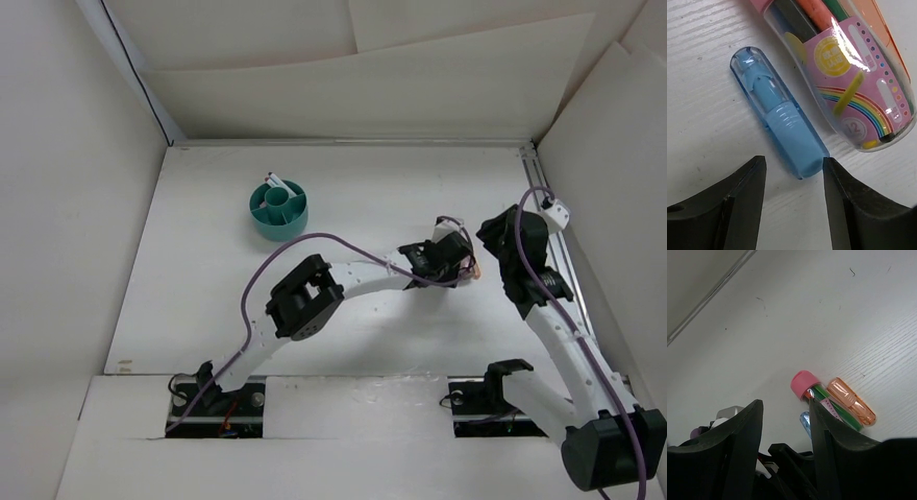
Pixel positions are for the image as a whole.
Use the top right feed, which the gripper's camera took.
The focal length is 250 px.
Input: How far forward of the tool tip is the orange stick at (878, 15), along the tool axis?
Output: Approx. 68 mm.
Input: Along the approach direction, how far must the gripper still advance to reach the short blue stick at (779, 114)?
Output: I'd say 16 mm.
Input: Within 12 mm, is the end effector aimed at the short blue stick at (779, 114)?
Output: no
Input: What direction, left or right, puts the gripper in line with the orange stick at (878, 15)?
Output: Right, no doubt.
